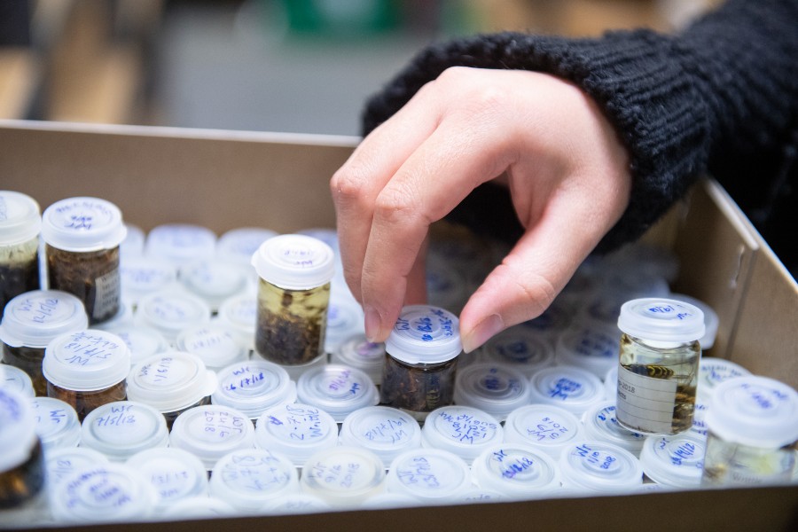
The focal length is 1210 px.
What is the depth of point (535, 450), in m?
0.40
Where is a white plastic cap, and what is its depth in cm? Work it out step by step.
Location: (516, 471)
Opposite edges: (472, 465), (559, 476)
Apparent size = √((559 − 472)² + (476 − 465)²) = 88 px
True size ≈ 2.8 cm
Depth = focal length × true size ÷ apparent size = 1210 × 2.8 ÷ 88 = 38.5 cm
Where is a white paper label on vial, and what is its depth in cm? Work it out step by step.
Location: (645, 402)
Opposite edges: (618, 368), (672, 431)
Apparent size = √((672 − 618)² + (431 − 368)²) = 83 px
True size ≈ 2.7 cm
Depth = focal length × true size ÷ apparent size = 1210 × 2.7 ÷ 83 = 39.4 cm
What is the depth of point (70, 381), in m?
0.39
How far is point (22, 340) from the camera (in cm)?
40.7
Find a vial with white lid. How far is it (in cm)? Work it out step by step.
Location: (659, 365)
Opposite edges: (653, 433), (662, 300)
Apparent size = √((662 − 653)² + (433 − 300)²) = 133 px
True size ≈ 4.4 cm
Depth = focal length × true size ÷ apparent size = 1210 × 4.4 ÷ 133 = 40.0 cm
